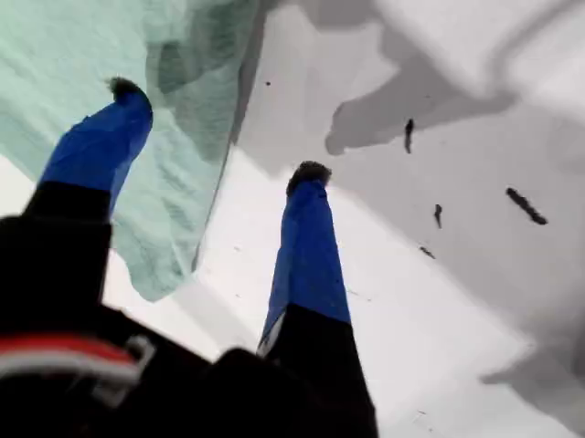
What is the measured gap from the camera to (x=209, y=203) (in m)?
0.222
